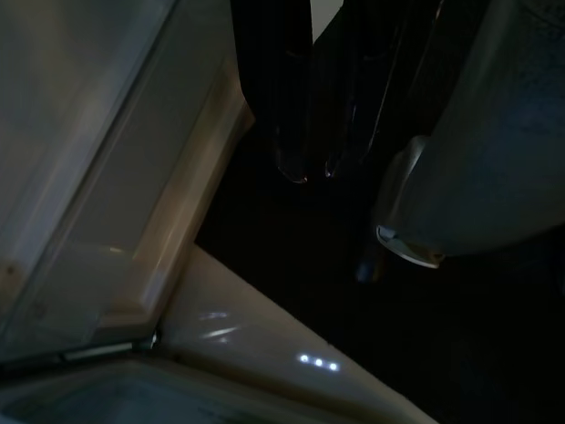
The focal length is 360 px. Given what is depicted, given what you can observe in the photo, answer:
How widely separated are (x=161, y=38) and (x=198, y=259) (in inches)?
15.94

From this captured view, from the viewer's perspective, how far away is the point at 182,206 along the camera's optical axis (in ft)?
1.989

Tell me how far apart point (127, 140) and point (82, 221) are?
0.292ft

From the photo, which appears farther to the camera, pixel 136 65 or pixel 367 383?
pixel 367 383

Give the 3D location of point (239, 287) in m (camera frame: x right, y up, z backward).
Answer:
(-0.077, -0.135, -0.640)

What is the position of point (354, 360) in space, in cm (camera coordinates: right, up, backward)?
(11.5, -23.8, -57.2)

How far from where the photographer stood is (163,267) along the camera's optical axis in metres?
0.600

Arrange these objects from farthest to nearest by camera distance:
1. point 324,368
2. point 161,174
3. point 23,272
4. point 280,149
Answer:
point 324,368 → point 161,174 → point 23,272 → point 280,149

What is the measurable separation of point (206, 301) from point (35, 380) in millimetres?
282

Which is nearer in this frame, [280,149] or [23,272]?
[280,149]

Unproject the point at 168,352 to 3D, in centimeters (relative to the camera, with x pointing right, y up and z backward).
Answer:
(-20.3, -24.9, -63.5)

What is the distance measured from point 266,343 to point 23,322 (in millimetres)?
376

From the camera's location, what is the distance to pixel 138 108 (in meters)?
0.362

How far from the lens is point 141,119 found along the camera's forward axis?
14.61 inches

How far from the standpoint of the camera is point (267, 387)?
1.944 feet

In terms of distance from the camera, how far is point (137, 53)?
1.143 ft

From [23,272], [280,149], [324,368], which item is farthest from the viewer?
[324,368]

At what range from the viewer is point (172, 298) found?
0.658 m

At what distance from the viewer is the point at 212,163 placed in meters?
0.650

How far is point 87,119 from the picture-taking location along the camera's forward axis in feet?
1.105

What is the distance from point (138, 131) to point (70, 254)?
0.449 feet

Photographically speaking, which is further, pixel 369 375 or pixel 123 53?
pixel 369 375

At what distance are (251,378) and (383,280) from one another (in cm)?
27.3
